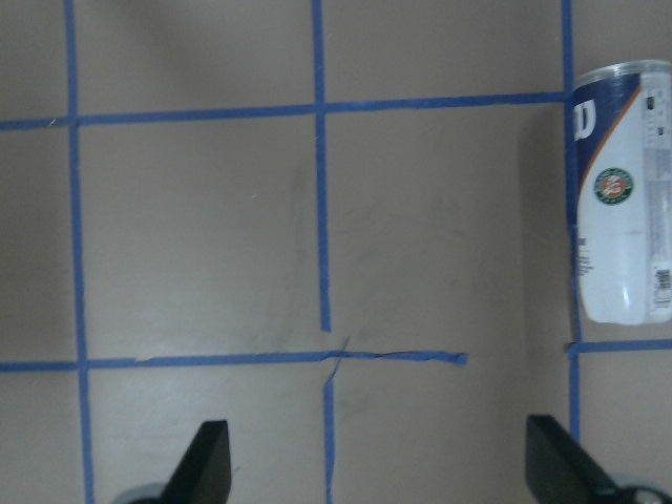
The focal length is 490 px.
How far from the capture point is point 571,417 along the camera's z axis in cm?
47.1

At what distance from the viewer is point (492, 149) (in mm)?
464

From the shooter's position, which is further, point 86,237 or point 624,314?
point 86,237

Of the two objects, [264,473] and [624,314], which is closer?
[624,314]

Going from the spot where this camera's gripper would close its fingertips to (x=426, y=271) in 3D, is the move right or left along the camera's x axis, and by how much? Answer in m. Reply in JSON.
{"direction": "right", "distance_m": 0.074}

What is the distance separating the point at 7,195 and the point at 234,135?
23.3cm

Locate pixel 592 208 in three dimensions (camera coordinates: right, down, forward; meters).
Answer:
(0.217, -0.039, 0.414)

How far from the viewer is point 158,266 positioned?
0.478 metres

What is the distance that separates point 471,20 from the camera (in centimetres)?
46.0

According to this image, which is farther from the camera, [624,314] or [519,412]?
[519,412]

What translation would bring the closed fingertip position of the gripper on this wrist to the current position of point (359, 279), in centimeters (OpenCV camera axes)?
(0.9, -3.3, 31.1)

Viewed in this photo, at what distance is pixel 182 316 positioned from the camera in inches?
18.85

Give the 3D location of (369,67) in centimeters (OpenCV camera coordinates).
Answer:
(3.0, -17.7, 46.4)

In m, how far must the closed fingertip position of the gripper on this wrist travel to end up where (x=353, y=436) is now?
0.339

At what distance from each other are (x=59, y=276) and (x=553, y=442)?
0.485 m

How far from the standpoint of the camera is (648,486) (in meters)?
0.470

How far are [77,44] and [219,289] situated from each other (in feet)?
0.904

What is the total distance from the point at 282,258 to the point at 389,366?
5.79 inches

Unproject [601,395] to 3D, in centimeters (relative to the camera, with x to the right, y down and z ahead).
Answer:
(25.5, 13.7, 46.9)

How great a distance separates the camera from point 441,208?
1.533ft

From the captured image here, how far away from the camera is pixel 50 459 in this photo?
0.488m

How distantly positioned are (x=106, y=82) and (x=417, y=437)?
0.459 m

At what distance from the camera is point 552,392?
47.0cm

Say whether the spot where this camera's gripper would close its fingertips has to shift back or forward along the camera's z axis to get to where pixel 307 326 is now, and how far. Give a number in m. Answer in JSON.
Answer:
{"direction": "forward", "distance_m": 0.315}

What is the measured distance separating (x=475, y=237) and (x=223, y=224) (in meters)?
0.243
